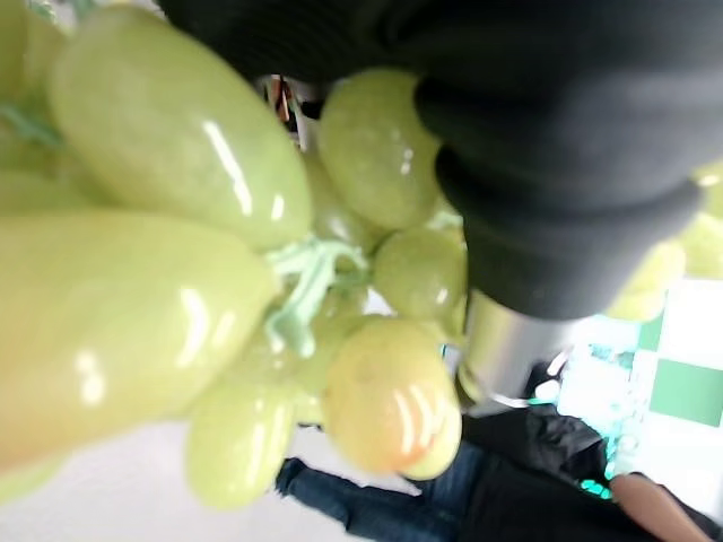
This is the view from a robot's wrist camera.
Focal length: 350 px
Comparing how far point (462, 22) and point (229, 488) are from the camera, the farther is point (229, 488).
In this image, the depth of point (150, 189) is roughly 6.5 cm.
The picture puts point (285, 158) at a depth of 7.7 cm.
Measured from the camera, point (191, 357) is 6.4 cm away.
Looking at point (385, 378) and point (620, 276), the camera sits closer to point (620, 276).
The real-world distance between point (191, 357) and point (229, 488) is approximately 6.6 cm.
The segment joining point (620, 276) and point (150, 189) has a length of 9.7 cm.
